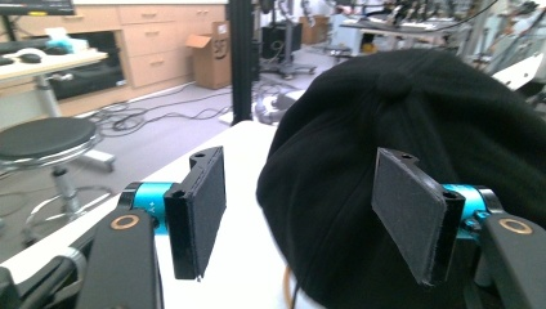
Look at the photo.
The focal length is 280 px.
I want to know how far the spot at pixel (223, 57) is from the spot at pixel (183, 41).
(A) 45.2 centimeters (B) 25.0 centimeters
(A) 45.2 centimeters

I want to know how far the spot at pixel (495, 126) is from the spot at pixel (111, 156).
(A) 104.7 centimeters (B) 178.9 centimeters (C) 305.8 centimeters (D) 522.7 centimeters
(B) 178.9 centimeters

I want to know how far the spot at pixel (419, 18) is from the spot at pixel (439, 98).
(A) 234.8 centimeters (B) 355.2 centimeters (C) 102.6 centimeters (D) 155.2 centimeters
(A) 234.8 centimeters

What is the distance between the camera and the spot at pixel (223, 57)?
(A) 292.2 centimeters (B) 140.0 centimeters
(A) 292.2 centimeters

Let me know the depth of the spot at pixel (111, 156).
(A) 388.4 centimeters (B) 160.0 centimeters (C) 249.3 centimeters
(B) 160.0 centimeters

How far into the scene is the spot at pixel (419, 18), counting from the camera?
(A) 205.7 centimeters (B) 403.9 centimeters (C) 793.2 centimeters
(A) 205.7 centimeters

